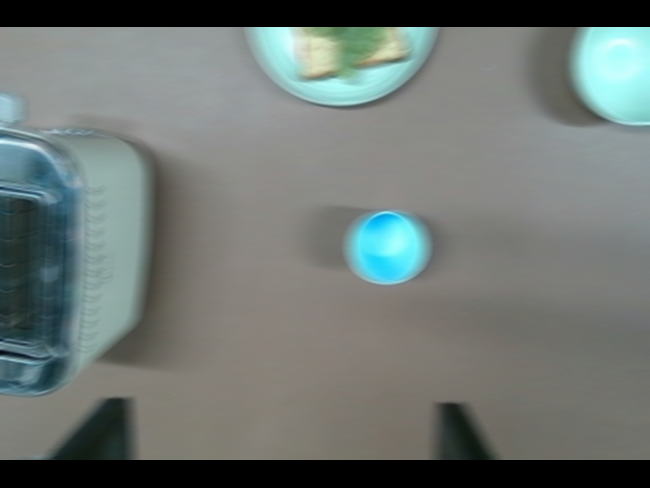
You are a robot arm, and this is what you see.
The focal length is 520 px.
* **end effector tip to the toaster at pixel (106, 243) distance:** 40.7 centimeters
